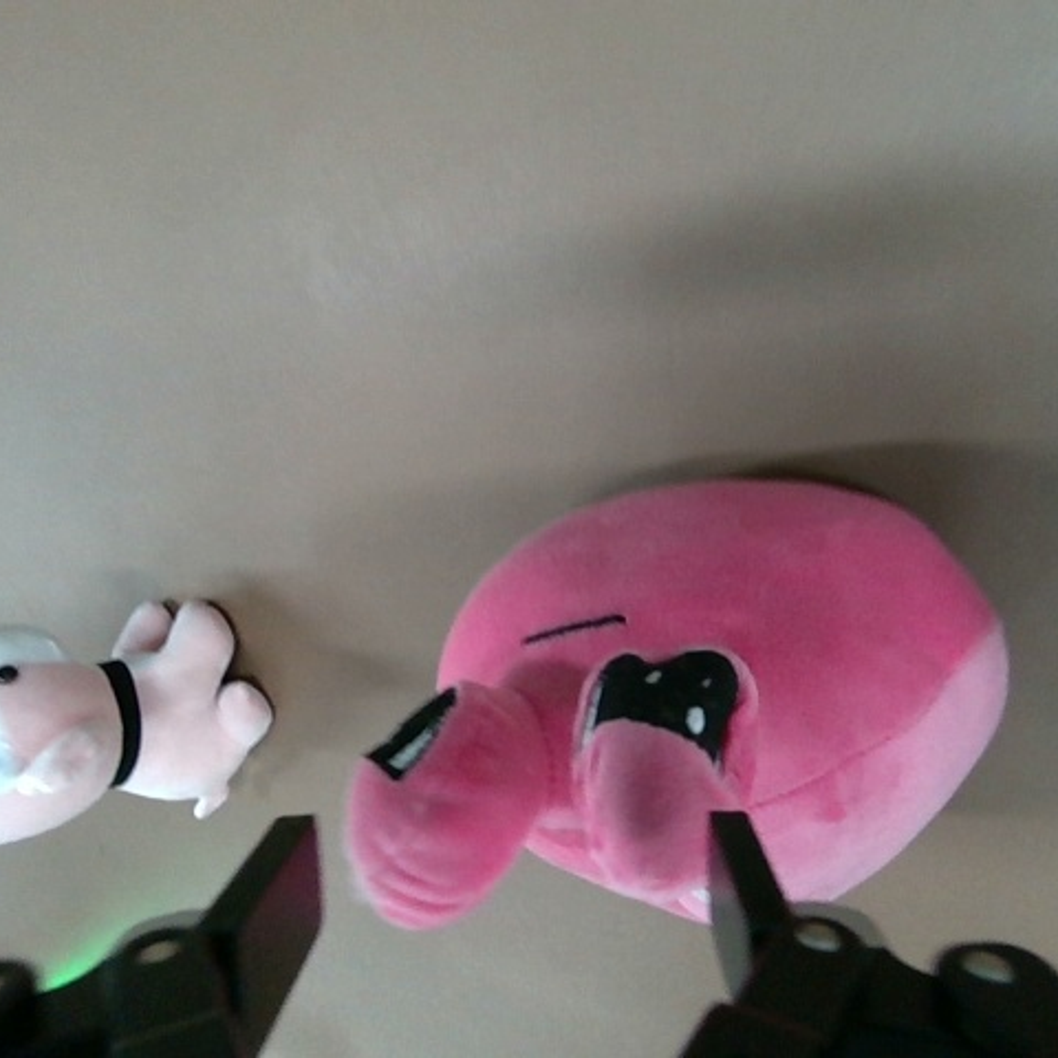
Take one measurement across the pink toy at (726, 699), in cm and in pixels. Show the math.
Real size ≈ 17.3 cm
Edge pixels: (423, 707), (1004, 693)
Size in pixels = √((1004 - 423)² + (707 - 693)²) = 581 px
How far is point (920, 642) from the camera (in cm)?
23.7
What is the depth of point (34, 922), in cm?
89.8
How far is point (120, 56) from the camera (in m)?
0.40
